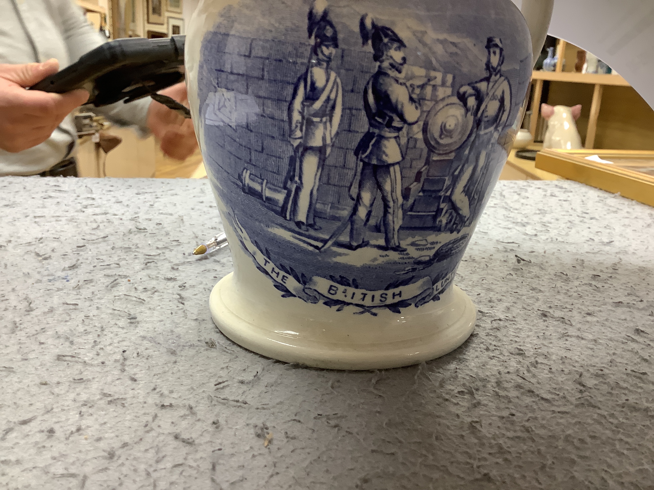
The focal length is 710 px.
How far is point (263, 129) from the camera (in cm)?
78.2
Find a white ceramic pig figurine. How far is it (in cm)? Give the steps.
Location: (561, 127)
Edges: (558, 105), (565, 149)
Apparent size = √((565 - 558)² + (149 - 105)²) = 45 px
Real size ≈ 13.0 cm
Distance = focal length × real size / apparent size = 710 × 13.0 / 45 = 205.1 cm
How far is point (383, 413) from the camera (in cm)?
78.3
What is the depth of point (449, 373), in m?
0.83
